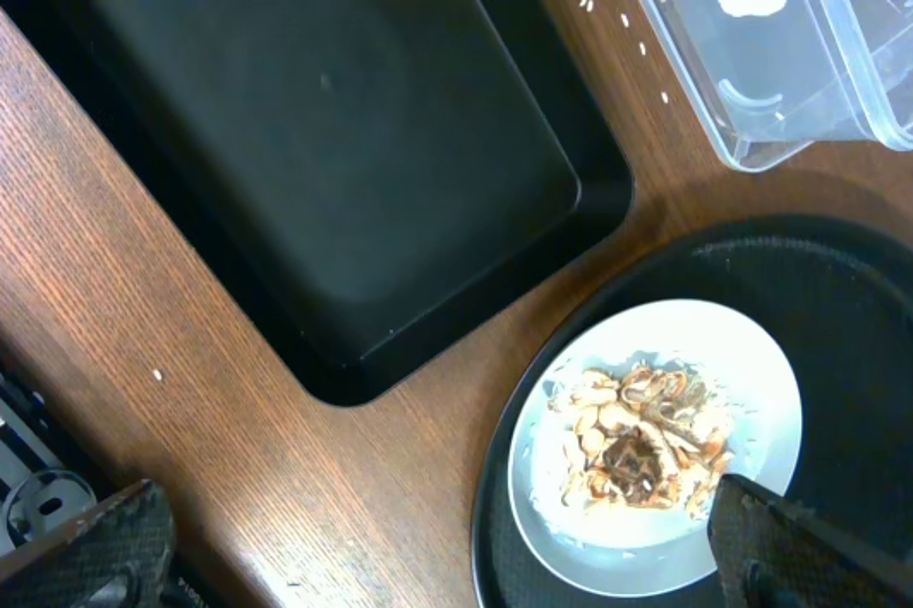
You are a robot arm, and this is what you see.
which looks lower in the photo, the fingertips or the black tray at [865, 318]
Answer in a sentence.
In the photo, the fingertips appear lower than the black tray at [865, 318].
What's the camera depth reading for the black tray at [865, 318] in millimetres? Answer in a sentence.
Its depth is about 356 mm.
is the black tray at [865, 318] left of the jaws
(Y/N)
N
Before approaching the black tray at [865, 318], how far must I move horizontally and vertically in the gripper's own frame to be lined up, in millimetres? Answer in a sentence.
Move 271 mm right and 89 mm down.
